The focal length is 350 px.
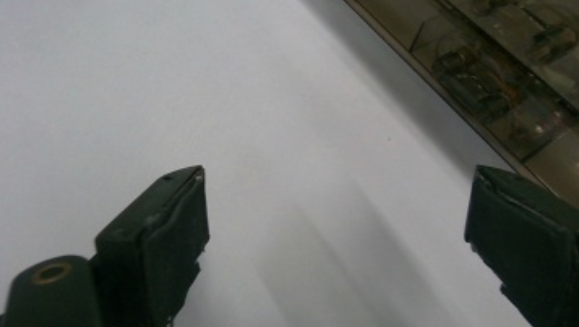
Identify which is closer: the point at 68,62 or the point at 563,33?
the point at 563,33

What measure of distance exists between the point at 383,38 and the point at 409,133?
57 millimetres

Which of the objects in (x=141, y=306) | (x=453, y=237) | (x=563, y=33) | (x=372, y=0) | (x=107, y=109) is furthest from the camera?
(x=372, y=0)

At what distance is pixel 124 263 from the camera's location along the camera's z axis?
0.211 feet

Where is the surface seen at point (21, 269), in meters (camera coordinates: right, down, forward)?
(-0.091, 0.036, 0.124)

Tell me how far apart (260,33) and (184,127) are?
0.064 metres

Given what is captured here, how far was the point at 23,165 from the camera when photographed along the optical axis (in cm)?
14.2

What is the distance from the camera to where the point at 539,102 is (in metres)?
0.124

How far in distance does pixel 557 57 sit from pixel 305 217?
9.9 cm

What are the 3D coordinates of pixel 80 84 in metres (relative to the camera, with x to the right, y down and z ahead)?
(-0.092, -0.035, 0.160)

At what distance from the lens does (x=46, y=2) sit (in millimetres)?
184

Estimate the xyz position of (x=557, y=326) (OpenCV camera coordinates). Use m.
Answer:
(0.051, 0.031, 0.064)

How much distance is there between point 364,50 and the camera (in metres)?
0.175

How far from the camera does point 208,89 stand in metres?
0.161

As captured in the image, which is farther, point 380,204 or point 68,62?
point 68,62

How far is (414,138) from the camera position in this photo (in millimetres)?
152

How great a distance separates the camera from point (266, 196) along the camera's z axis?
13.8cm

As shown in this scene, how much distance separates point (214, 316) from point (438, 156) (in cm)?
10.9

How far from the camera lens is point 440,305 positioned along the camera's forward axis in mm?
121

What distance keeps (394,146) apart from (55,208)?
0.442 ft

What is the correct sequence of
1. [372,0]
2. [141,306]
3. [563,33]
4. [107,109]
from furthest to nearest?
[372,0] > [107,109] > [563,33] > [141,306]

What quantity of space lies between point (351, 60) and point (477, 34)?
0.189ft

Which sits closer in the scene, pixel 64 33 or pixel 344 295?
pixel 344 295
